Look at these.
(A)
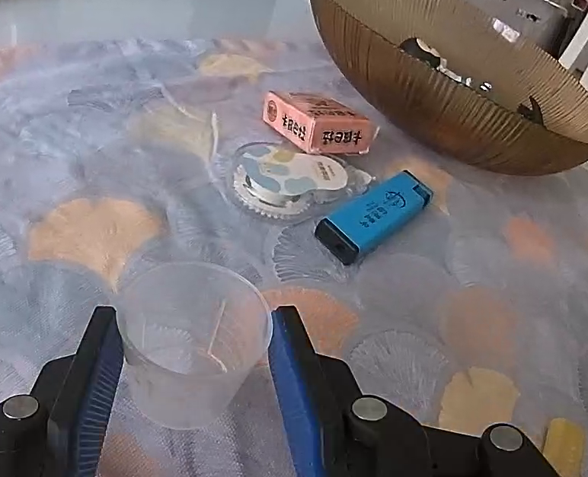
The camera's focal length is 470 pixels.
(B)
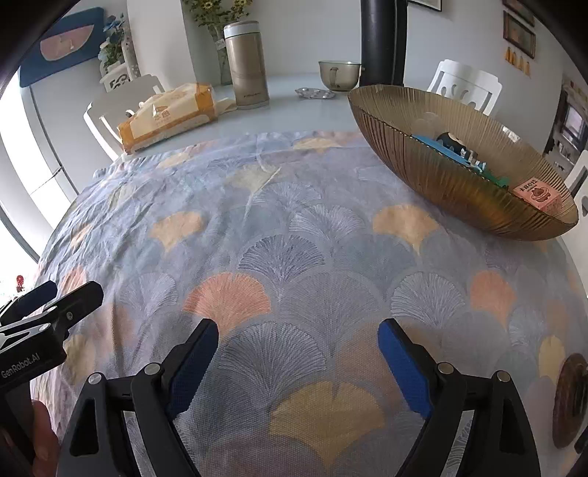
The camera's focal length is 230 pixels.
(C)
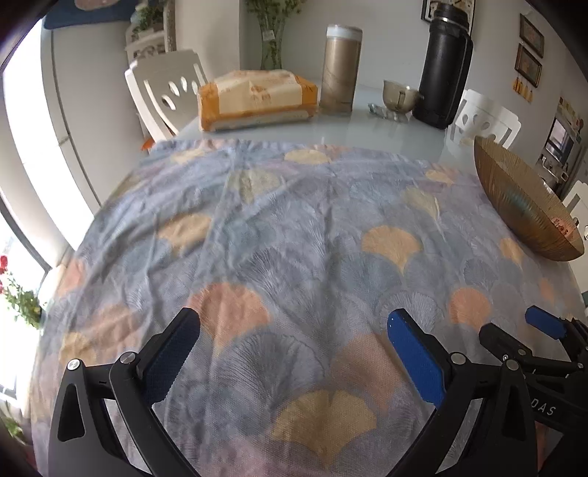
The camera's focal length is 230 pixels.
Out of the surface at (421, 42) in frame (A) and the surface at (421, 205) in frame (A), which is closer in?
the surface at (421, 205) in frame (A)
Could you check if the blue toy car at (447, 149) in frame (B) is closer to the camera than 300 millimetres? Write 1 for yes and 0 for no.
1
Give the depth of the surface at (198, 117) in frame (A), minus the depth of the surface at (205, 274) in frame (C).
108 millimetres
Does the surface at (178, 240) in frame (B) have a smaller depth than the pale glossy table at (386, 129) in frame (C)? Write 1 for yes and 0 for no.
1
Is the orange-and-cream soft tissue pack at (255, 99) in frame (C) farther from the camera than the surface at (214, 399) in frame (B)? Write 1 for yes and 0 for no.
1
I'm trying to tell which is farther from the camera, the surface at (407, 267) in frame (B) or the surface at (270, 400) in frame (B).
the surface at (407, 267) in frame (B)
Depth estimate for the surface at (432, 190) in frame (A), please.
285 millimetres
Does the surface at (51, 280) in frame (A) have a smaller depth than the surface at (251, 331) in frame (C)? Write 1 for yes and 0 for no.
0
